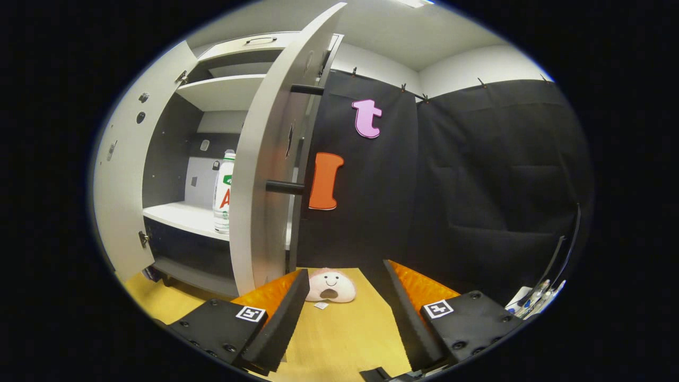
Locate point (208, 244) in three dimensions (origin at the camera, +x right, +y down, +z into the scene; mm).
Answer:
(-608, 261, 577)

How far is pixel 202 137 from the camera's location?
20.34 inches

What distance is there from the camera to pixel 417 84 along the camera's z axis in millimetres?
1592

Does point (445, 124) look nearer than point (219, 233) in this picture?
No

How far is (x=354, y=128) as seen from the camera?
0.91m

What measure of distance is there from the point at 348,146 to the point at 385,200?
415mm

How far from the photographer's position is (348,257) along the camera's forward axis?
0.94 m

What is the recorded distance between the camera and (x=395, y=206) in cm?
99.2

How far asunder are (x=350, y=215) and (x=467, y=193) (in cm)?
69.0

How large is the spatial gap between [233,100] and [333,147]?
22.84 inches

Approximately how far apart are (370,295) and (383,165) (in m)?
0.80

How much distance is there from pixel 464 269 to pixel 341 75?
5.178 feet

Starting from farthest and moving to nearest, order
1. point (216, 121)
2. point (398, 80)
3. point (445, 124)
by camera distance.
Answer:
point (398, 80), point (445, 124), point (216, 121)

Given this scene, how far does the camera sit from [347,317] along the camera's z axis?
48.3 cm

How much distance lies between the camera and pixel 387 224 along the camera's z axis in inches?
38.85

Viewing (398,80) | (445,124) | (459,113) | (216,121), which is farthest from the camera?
(398,80)

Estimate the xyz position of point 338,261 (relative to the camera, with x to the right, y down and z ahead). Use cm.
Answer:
(-1.1, 44.2, 92.9)

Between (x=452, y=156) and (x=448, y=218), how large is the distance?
1.390ft

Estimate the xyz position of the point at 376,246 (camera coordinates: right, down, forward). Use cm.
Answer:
(22.7, 35.8, 98.1)

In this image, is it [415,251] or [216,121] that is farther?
[415,251]

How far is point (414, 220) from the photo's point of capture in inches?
40.11

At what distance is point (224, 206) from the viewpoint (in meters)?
0.31

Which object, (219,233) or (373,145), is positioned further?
(373,145)
